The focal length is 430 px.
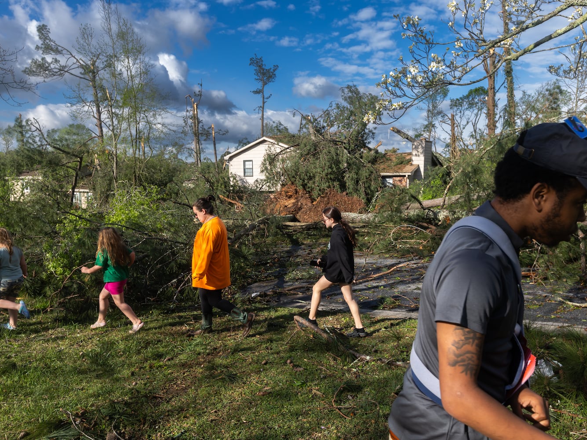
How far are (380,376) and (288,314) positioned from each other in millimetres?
2413

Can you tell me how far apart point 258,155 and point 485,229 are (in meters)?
30.2

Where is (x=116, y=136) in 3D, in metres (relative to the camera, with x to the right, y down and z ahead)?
(-7.80, -3.67, 18.90)

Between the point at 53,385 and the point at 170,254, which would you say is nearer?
the point at 53,385

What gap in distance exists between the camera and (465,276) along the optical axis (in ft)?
3.44

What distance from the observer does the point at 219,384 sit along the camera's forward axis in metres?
4.13

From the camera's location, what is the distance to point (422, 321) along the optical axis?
1.27 meters

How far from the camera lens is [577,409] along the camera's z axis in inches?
129

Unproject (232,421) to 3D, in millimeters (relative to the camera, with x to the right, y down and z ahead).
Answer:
(-491, 1632, 3469)

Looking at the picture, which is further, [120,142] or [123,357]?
[120,142]

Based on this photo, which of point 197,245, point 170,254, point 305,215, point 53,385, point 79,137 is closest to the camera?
point 53,385

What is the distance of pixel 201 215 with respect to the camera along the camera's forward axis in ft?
18.5

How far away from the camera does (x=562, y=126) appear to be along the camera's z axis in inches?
45.3

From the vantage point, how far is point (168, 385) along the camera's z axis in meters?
4.14

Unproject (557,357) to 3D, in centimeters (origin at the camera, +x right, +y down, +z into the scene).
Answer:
(223, 116, 358)

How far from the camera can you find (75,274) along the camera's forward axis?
674cm

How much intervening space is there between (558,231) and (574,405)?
293cm

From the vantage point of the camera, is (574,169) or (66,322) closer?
(574,169)

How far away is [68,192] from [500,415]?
1039cm

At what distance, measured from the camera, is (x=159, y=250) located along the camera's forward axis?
7287 millimetres

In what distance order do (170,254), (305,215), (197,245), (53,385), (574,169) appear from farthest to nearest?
(305,215)
(170,254)
(197,245)
(53,385)
(574,169)

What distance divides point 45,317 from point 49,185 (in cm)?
369

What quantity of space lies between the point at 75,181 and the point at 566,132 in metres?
9.83
